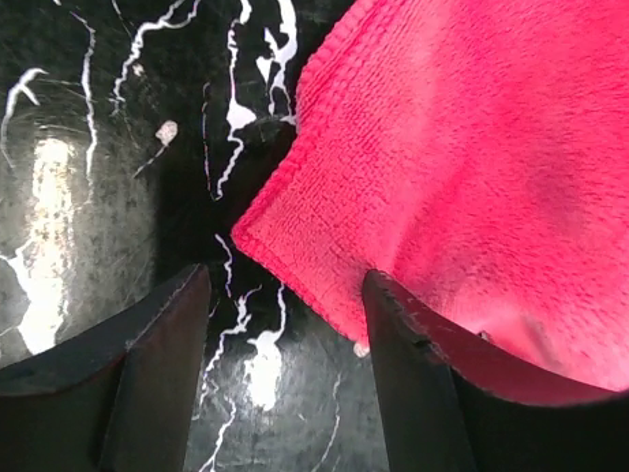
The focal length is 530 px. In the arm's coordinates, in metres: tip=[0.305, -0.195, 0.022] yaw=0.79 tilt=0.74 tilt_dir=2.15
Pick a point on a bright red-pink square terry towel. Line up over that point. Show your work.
Bright red-pink square terry towel: pixel (510, 148)
Where the gripper would land: (282, 282)
Gap right in the image: about 0.067 m
Gap up in the image: about 0.039 m
Image right, in the arm's axes = (cos(yaw), sin(yaw)) = (cos(0.79), sin(0.79)) = (0.704, 0.710)
Image up, in the arm's axes = (-sin(yaw), cos(yaw)) = (-0.710, 0.704)
Move = gap right * image right + gap up * image up = 0.067 * (0.704, 0.710) + 0.039 * (-0.710, 0.704) = (0.019, 0.075) m
Goal = tip + move = (0.305, -0.195) + (0.019, 0.075) = (0.324, -0.120) m
Length of the move = sqrt(0.019^2 + 0.075^2) = 0.077 m
Lined up before the move (within 0.02 m)? 0.077 >= 0.02, so no
